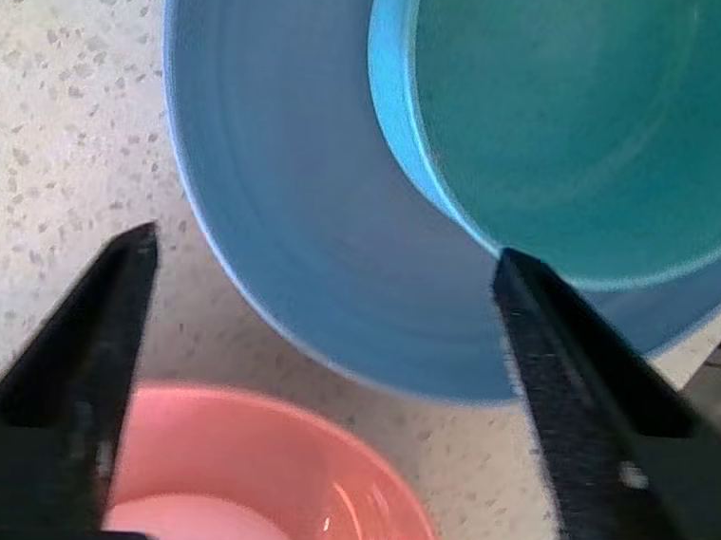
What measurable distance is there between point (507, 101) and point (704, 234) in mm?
64

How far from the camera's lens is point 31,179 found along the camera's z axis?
166 millimetres

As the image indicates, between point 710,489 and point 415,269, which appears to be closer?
point 710,489

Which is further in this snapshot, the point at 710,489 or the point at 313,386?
the point at 313,386

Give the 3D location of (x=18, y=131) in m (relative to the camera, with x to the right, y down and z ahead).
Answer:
(-0.096, -0.039, 0.162)

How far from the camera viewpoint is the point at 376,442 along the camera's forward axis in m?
0.219

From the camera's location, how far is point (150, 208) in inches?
7.05

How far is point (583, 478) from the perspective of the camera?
0.292 ft

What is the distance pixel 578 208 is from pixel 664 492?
0.132 metres

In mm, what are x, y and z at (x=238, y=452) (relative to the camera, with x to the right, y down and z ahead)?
(-41, 61, 202)

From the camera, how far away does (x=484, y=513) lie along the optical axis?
0.236m

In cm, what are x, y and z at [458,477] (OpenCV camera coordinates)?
(3.4, 7.5, 22.9)

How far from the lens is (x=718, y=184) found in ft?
0.603

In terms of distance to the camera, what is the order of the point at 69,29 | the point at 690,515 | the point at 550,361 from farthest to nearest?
the point at 69,29 → the point at 550,361 → the point at 690,515

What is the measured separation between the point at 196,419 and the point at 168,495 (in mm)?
31

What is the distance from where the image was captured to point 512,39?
0.616ft

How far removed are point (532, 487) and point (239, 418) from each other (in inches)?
4.63

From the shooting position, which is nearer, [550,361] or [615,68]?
[550,361]

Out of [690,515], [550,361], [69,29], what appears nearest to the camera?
[690,515]

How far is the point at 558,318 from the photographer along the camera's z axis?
0.337 ft

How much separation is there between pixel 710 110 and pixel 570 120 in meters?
0.037

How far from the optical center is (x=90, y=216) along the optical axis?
17.5 centimetres
